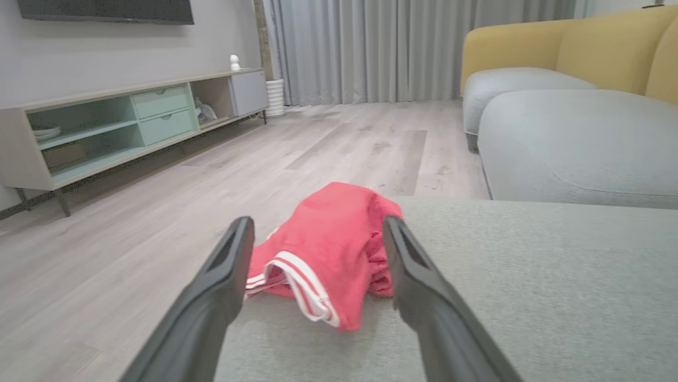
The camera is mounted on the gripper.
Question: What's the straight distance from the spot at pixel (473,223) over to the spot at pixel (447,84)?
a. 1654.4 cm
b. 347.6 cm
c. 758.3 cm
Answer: b. 347.6 cm

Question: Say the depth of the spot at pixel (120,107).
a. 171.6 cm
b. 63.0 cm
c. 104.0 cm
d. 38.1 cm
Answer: a. 171.6 cm

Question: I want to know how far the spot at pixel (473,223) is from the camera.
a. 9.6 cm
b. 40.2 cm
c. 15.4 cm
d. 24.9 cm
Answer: b. 40.2 cm

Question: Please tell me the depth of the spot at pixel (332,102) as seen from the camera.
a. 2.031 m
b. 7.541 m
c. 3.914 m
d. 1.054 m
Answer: c. 3.914 m

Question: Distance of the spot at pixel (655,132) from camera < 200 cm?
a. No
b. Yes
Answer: b. Yes

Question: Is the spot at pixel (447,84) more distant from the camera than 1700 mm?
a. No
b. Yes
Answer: b. Yes

